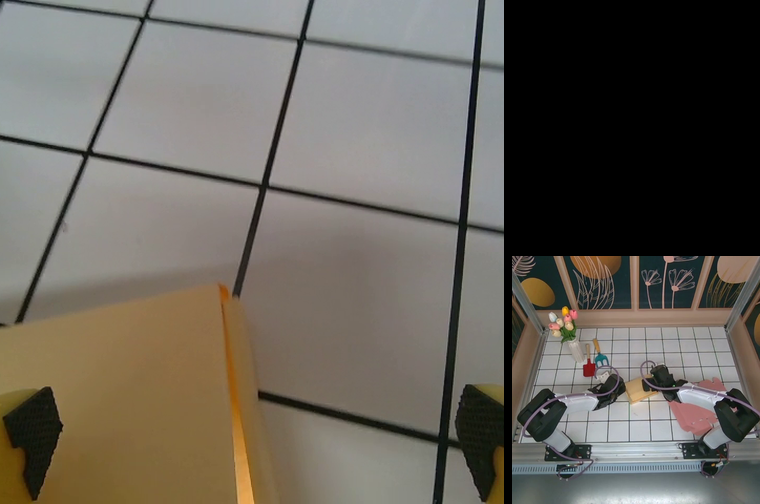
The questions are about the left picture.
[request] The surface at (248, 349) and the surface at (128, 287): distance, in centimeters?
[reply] about 6.6 cm
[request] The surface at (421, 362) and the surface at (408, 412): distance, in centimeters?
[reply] about 2.3 cm
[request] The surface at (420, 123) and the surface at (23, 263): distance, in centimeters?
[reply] about 22.0 cm
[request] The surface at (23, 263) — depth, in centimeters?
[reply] about 20.7 cm
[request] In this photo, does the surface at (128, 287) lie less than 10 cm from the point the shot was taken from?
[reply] no
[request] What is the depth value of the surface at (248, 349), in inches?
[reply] about 7.4 in
